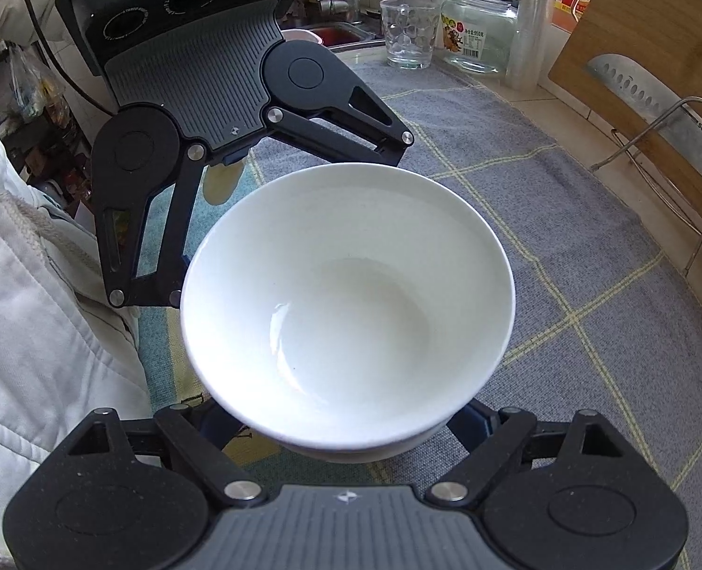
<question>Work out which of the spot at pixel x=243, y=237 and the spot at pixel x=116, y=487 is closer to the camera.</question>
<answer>spot at pixel x=116, y=487</answer>
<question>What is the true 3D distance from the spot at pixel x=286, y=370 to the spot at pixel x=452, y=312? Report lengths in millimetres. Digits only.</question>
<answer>66</answer>
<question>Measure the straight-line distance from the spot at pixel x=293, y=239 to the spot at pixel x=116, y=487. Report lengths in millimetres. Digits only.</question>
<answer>110</answer>
